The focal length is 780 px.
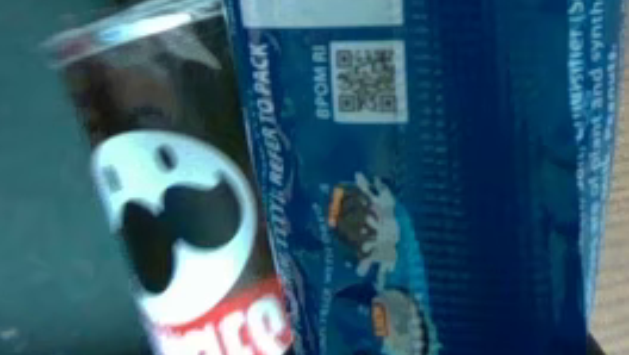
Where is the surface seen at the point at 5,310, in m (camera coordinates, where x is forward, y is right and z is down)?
(0.197, -0.070, 0.030)

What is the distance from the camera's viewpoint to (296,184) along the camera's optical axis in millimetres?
63

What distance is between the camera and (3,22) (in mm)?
186

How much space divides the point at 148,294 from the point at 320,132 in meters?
0.09

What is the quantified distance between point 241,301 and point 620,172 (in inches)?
4.74

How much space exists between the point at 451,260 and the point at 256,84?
0.069 feet

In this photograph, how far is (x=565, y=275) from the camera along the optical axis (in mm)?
60

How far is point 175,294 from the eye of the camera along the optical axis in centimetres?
14.2

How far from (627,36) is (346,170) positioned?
0.17 m

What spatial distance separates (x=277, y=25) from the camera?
5.9 cm

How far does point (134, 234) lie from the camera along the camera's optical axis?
5.60 inches

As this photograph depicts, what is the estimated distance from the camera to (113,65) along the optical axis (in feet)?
0.44

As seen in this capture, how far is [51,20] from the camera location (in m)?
0.19

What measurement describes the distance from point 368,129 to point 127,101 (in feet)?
0.28

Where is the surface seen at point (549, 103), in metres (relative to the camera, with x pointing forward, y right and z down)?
(0.056, 0.018, -0.005)

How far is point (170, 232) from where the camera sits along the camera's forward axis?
5.45 inches

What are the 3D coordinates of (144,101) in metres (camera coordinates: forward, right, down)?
(0.133, -0.027, -0.013)
